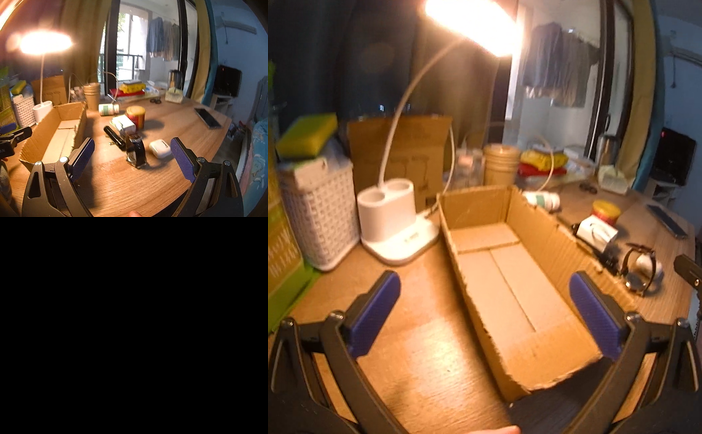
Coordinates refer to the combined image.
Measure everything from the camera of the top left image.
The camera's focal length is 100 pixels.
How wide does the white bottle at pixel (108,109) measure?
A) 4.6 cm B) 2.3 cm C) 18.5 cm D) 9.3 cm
A
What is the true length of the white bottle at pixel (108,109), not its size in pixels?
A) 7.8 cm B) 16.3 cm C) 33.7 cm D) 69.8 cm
A
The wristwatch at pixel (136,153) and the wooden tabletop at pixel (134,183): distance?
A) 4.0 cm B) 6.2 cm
B
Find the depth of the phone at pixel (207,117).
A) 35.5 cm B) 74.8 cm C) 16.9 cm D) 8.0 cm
A
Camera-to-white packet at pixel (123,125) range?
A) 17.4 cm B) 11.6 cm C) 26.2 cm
C
